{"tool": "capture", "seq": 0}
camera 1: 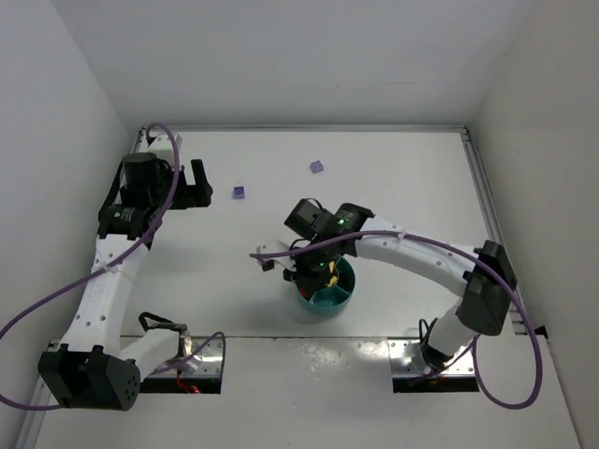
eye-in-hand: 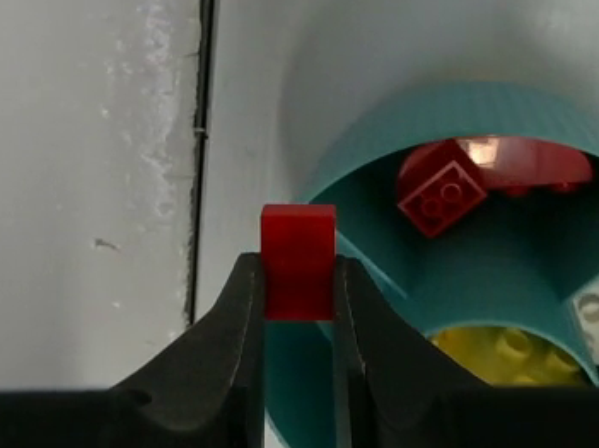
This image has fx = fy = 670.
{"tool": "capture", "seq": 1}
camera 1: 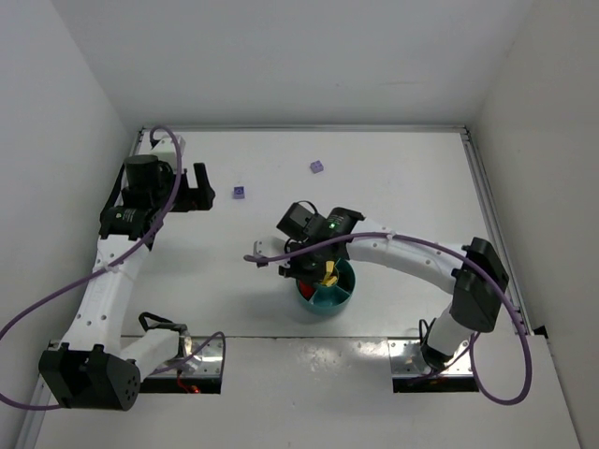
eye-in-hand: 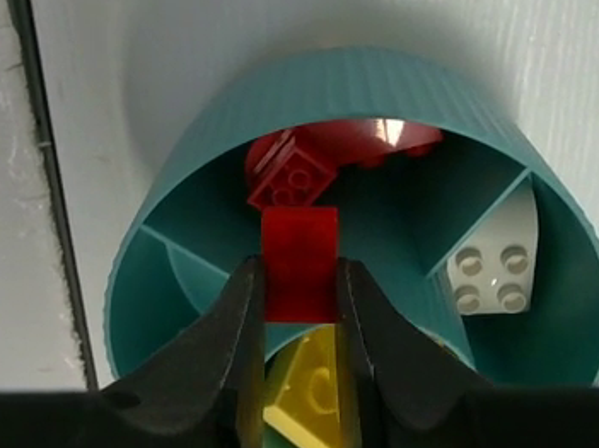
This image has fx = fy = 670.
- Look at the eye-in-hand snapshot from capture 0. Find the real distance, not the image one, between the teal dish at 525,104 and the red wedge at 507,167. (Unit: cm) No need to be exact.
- about 2 cm
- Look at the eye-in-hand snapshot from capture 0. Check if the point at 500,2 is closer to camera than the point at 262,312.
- no
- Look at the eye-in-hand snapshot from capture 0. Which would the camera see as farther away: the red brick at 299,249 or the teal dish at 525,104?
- the teal dish
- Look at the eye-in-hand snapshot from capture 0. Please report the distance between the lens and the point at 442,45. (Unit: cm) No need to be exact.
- about 26 cm
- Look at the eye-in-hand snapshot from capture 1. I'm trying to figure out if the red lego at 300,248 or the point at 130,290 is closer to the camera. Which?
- the red lego at 300,248
